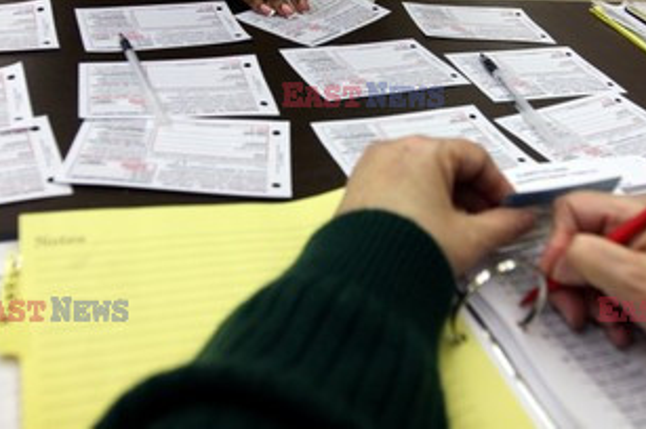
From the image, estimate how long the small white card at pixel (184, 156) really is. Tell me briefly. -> Lengthwise, the small white card at pixel (184, 156) comes in at around 0.137 m.
